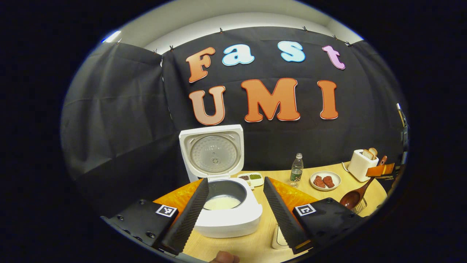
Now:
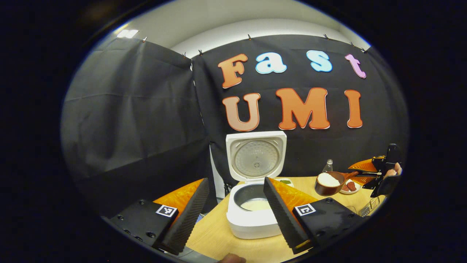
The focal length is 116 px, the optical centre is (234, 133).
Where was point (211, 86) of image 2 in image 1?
[179, 81]
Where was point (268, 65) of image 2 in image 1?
[235, 56]
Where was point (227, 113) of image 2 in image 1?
[194, 107]
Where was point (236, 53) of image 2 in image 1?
[204, 47]
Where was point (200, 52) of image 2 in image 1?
[171, 47]
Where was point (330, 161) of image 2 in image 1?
[299, 155]
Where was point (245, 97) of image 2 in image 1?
[210, 90]
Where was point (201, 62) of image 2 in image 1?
[171, 57]
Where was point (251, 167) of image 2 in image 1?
[210, 163]
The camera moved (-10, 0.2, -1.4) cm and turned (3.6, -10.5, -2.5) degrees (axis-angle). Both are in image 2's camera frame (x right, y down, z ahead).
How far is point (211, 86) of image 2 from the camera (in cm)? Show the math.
In image 1: (179, 81)
Lens distortion: too large to triangulate
Depth by eye ≈ 105.2 cm
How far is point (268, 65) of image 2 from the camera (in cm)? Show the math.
In image 1: (235, 56)
Lens distortion: too large to triangulate
Depth by eye ≈ 72.7 cm
